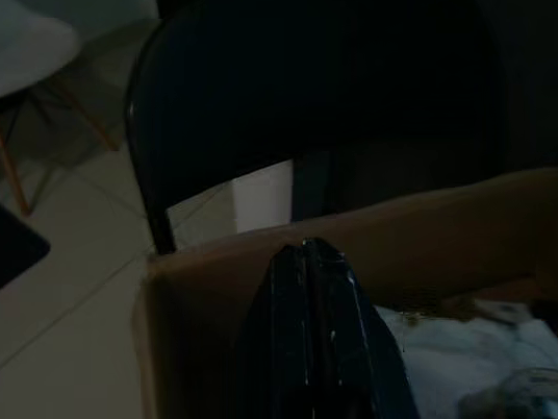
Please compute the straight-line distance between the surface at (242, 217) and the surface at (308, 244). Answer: 77.6 centimetres.
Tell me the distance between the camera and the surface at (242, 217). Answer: 87.0 centimetres.
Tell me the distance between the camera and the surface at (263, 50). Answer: 42.2 centimetres.
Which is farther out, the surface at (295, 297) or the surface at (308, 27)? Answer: The surface at (308, 27).
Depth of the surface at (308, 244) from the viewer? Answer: 9.9 centimetres.
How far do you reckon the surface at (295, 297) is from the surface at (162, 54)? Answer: 36.2 centimetres.
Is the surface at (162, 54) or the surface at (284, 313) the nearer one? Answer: The surface at (284, 313).
